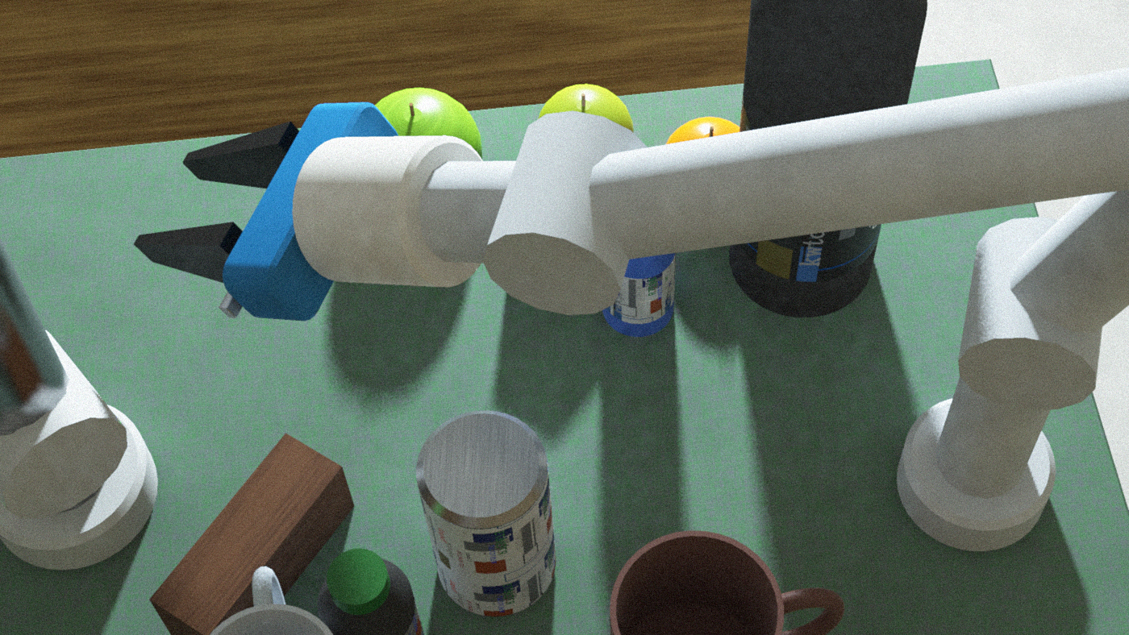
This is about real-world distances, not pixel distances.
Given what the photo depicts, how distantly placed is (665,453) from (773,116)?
0.214m

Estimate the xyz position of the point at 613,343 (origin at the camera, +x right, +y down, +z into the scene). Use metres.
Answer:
(0.029, 0.016, 1.032)

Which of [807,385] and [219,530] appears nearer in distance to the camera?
[219,530]

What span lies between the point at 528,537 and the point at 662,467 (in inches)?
5.53

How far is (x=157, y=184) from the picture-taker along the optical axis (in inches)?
43.54

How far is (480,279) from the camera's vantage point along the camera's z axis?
3.476 ft

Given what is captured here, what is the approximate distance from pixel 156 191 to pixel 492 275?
40.4cm

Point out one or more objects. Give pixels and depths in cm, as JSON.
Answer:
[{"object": "mug", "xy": [710, 591], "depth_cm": 92.1}]

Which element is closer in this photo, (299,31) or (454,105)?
(454,105)

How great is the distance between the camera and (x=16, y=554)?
961 millimetres

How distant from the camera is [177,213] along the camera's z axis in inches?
43.04

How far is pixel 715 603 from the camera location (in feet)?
3.057

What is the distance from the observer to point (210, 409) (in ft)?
3.336

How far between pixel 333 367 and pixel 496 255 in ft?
0.967

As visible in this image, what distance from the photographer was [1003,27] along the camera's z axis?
2.192 metres

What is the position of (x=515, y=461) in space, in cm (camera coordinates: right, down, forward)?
(-2.4, 7.2, 85.5)

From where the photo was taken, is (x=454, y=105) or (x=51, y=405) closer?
(x=51, y=405)

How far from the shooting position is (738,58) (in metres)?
1.539
